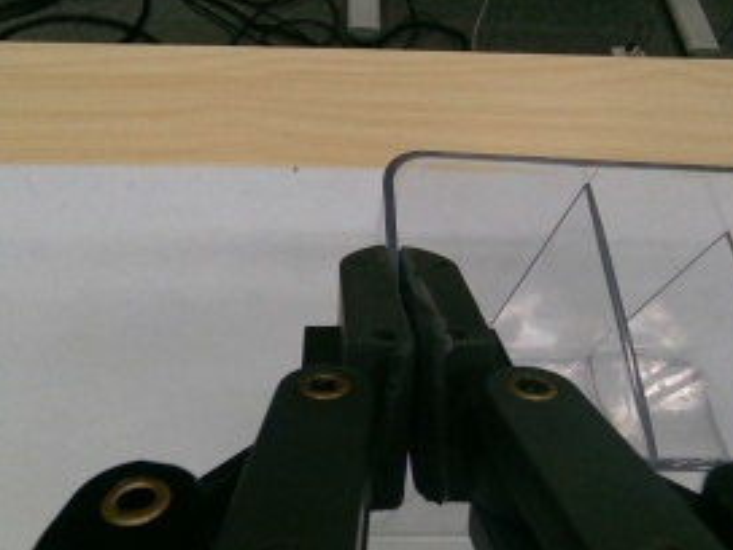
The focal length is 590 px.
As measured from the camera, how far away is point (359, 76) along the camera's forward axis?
11.89 inches

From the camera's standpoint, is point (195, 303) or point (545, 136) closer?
point (195, 303)

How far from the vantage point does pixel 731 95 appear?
318 mm

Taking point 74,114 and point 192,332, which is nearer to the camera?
point 192,332

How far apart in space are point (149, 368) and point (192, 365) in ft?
0.047

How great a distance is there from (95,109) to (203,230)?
0.342ft

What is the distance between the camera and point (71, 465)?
177mm

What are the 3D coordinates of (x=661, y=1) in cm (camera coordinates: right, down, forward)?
(68.0, -63.1, 137.8)

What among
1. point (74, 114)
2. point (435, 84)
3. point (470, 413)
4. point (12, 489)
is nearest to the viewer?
point (470, 413)

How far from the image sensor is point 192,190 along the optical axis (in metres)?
0.233

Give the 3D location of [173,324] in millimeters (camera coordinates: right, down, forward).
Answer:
(-68, 18, 204)

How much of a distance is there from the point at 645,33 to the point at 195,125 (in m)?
1.334

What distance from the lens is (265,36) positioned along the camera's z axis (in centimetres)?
120.9

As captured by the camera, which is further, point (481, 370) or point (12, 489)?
point (12, 489)

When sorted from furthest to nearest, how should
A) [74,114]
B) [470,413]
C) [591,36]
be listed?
1. [591,36]
2. [74,114]
3. [470,413]

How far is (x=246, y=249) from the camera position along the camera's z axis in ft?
0.726

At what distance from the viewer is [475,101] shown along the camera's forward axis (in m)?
0.299

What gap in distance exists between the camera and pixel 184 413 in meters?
0.188

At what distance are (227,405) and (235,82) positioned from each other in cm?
17.3

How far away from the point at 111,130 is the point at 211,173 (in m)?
0.070

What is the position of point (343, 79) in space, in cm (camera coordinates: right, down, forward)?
(-1.2, -9.9, 30.0)

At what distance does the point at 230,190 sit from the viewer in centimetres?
23.4

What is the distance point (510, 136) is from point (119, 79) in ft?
0.636
